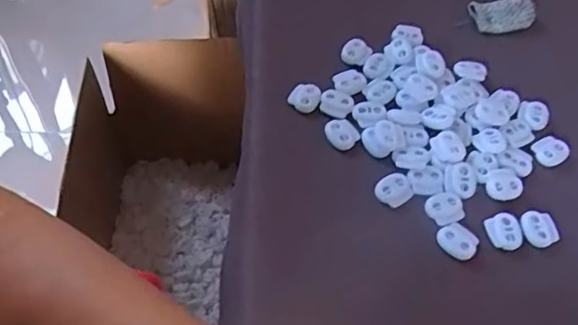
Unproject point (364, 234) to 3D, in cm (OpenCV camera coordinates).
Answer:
(4.4, 4.2, 33.4)

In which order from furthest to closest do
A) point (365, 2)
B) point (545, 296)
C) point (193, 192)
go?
point (193, 192)
point (365, 2)
point (545, 296)

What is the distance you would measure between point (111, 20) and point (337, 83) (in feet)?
4.198

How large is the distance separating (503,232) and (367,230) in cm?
7.8

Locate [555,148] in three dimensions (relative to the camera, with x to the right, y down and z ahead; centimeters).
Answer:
(17.1, -0.9, 36.4)

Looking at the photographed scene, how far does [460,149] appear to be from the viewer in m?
0.352

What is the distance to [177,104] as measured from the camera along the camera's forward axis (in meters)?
0.833

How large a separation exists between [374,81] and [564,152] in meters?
0.130

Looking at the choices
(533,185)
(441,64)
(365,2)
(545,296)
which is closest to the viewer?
(545,296)

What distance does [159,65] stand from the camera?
0.759 m

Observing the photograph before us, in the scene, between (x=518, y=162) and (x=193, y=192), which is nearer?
(x=518, y=162)

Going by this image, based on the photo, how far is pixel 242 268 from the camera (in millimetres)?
336

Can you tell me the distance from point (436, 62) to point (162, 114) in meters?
0.532

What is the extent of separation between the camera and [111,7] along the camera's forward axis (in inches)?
58.01

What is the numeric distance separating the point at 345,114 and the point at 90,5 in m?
1.299

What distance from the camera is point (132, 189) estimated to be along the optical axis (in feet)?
2.770

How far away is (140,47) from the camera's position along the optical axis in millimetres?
727

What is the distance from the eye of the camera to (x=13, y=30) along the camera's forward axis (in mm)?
1440

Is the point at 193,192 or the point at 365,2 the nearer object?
the point at 365,2

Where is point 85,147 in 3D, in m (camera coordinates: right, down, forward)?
(-0.301, -0.023, 0.839)

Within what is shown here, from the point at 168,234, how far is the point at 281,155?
47.4 centimetres

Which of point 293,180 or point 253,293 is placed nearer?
point 253,293

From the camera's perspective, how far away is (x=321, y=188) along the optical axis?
0.354 metres
